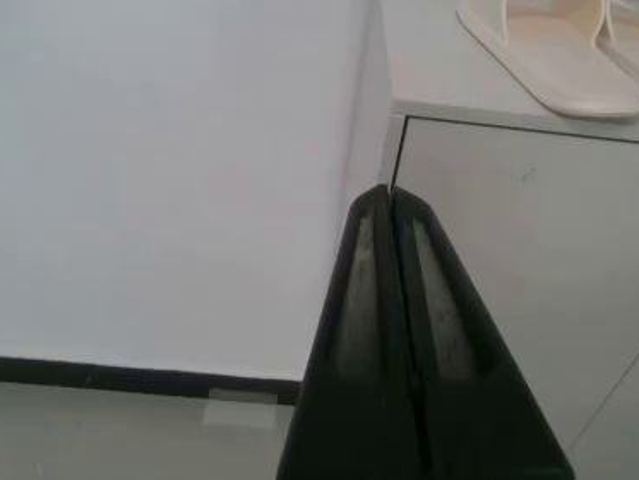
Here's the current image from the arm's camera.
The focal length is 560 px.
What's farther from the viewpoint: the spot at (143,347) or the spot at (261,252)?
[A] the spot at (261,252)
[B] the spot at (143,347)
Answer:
B
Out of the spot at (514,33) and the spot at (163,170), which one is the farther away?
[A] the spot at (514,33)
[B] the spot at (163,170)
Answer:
B
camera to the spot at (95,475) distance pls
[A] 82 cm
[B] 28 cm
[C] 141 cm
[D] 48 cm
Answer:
A
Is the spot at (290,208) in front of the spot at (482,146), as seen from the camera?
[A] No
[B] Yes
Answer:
A
